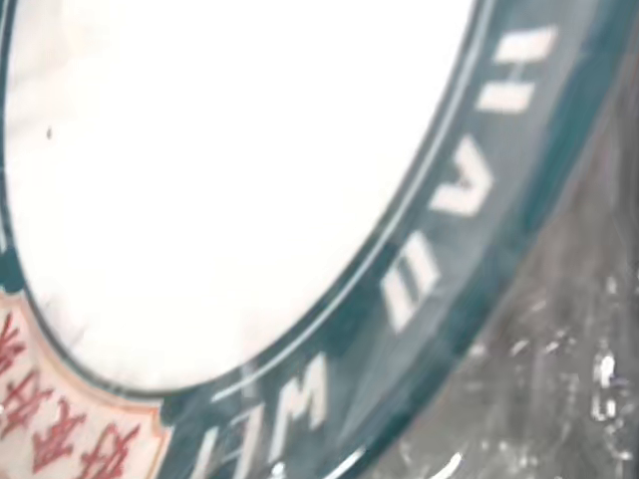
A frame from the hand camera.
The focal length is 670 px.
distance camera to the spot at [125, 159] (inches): 6.2
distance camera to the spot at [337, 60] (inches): 4.6
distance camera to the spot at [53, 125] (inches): 6.8
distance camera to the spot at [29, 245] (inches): 6.7
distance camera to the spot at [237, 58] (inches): 5.3
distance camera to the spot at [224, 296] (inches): 5.1
